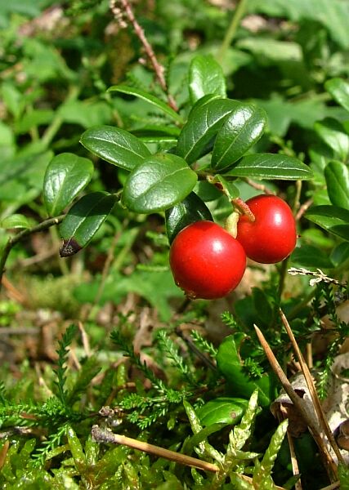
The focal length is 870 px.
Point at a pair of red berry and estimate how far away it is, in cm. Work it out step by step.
Location: (225, 252)
Opposite edges: (173, 277), (293, 216)
Apparent span = sqrt((293 - 173)**2 + (277 - 216)**2) = 135 px
Actual span ~ 1.6 cm
Depth = focal length * actual span / apparent span = 870 * 1.6 / 135 = 10.3 cm
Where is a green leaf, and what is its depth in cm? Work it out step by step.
Location: (270, 167)
Opposite edges: (230, 168), (310, 170)
Apparent span = sqrt((310 - 230)**2 + (170 - 168)**2) = 80 px
Actual span ~ 1.0 cm
Depth = focal length * actual span / apparent span = 870 * 1.0 / 80 = 10.9 cm
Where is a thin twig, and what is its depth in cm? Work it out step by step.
Location: (298, 405)
Opposite edges: (254, 325), (336, 478)
Apparent span = sqrt((336 - 254)**2 + (478 - 325)**2) = 174 px
Actual span ~ 2.3 cm
Depth = focal length * actual span / apparent span = 870 * 2.3 / 174 = 11.5 cm
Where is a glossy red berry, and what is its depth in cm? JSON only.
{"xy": [207, 260], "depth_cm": 9.9}
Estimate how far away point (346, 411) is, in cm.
12.2
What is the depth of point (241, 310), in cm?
13.5
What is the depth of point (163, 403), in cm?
12.3
